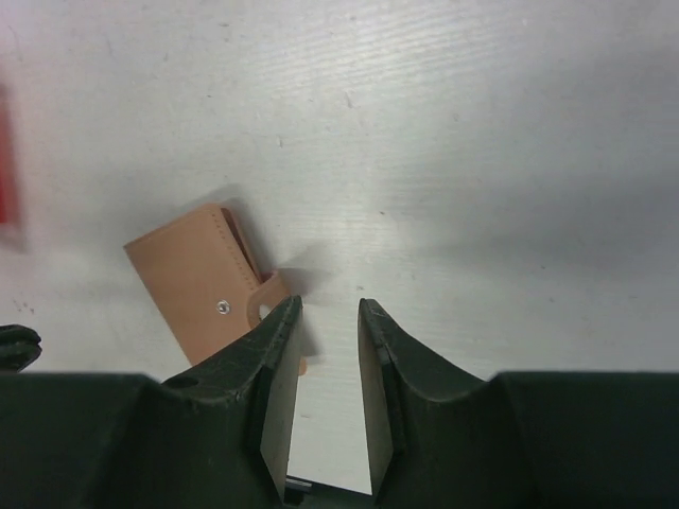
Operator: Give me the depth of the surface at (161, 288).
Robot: About 9.2 in
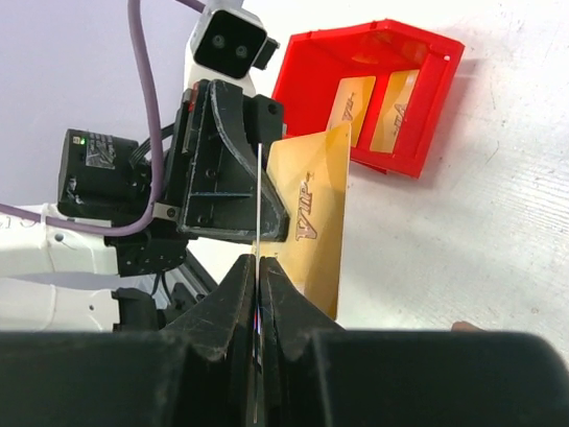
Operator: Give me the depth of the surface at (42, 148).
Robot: About 26.6 in
